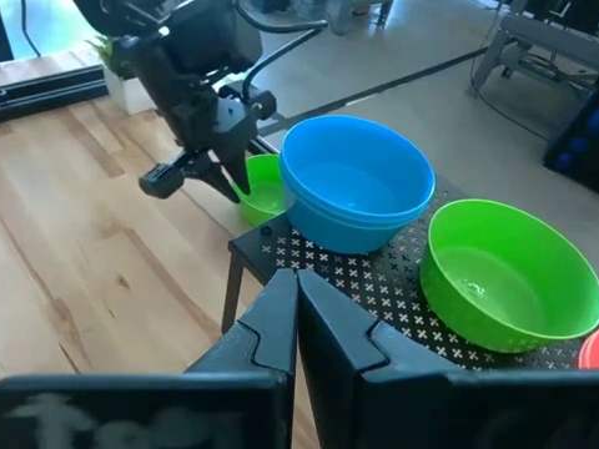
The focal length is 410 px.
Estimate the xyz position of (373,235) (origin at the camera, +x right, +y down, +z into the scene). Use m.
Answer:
(0.051, 0.007, 0.291)

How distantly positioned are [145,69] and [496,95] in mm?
3044

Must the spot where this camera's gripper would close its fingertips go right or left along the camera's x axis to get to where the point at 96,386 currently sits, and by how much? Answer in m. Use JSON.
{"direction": "left", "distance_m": 0.019}

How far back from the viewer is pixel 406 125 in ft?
8.141

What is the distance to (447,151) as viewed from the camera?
2.350 m

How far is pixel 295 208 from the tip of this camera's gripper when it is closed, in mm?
204

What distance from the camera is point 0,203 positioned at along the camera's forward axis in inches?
18.81

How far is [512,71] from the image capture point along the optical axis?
3187mm

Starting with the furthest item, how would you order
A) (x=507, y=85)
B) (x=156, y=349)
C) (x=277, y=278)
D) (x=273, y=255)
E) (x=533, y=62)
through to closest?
(x=507, y=85) > (x=533, y=62) > (x=156, y=349) > (x=273, y=255) > (x=277, y=278)

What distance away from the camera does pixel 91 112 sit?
25.16 inches

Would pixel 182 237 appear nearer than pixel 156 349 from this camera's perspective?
No

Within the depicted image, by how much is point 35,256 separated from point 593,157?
2634mm

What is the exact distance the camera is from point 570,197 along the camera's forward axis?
7.435ft

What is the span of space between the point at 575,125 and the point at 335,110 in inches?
50.13

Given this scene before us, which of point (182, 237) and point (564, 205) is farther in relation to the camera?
point (564, 205)

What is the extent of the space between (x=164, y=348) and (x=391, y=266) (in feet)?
0.777

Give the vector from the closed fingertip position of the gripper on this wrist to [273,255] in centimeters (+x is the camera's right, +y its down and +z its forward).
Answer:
(-2.2, 0.5, 20.1)

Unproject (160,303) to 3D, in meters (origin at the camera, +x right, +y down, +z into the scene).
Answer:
(-0.151, 0.086, 0.430)

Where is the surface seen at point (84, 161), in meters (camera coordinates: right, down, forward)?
(-0.310, -0.091, 0.560)

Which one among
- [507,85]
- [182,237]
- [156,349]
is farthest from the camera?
[507,85]

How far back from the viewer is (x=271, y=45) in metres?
2.952

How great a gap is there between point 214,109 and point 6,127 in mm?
390

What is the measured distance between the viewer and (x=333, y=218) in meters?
0.285

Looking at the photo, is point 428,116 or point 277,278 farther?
point 428,116

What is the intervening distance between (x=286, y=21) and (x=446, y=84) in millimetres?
1339

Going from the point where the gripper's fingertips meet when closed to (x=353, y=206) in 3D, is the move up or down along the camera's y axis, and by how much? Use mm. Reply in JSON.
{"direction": "up", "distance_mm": 34}

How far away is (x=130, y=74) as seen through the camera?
604 millimetres
